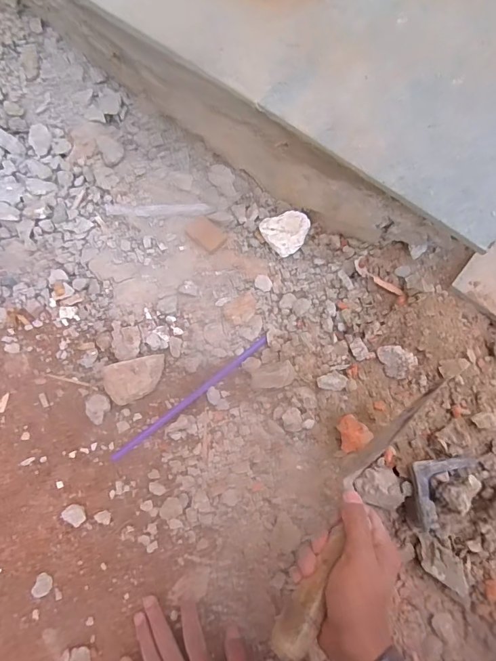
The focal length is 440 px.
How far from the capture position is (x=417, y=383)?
54.7cm

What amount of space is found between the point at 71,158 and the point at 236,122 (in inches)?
10.60

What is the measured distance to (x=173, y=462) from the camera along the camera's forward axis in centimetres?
55.9

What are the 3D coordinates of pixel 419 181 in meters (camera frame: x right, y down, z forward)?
(0.185, -0.162, 0.479)

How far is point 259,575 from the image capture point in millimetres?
504

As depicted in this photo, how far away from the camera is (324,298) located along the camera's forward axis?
604 mm

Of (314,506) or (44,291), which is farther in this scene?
(44,291)

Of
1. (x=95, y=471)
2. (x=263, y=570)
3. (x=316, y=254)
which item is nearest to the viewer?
(x=263, y=570)

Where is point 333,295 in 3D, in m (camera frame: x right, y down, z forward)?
(0.116, -0.048, 0.602)

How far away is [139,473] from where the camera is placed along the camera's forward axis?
0.557 meters

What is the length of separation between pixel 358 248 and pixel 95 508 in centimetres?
46.9

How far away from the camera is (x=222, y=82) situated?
0.512 metres

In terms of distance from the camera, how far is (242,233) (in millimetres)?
643

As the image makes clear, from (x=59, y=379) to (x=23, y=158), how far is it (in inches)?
13.40

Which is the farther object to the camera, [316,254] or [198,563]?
[316,254]

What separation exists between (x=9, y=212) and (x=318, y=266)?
0.450 meters

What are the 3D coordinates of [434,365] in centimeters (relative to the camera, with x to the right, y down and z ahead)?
(22.7, 4.2, 53.8)

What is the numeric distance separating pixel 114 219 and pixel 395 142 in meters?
0.394

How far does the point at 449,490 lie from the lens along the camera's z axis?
47.4 centimetres

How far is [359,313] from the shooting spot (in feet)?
1.925

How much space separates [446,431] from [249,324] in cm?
27.6

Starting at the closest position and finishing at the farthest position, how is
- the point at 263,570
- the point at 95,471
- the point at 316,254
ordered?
1. the point at 263,570
2. the point at 95,471
3. the point at 316,254
